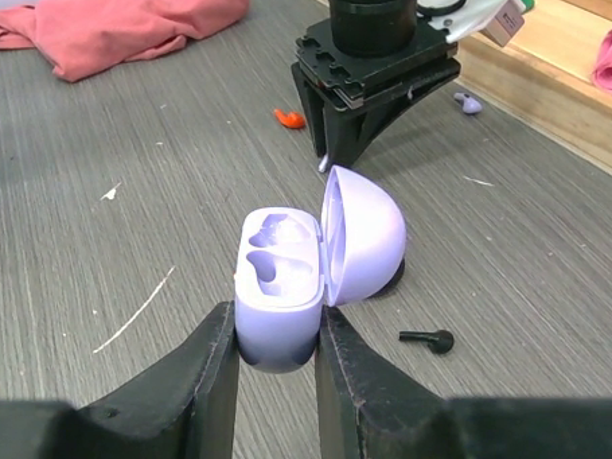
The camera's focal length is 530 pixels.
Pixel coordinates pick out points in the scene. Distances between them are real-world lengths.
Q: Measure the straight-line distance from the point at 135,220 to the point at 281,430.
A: 0.197 m.
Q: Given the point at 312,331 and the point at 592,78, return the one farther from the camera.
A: The point at 592,78.
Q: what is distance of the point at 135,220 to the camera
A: 0.394 m.
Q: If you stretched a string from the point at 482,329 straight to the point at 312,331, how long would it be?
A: 0.244 m.
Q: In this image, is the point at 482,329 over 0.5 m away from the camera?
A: No.
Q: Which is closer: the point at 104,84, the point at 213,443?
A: The point at 213,443.
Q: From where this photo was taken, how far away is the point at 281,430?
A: 0.287 m.
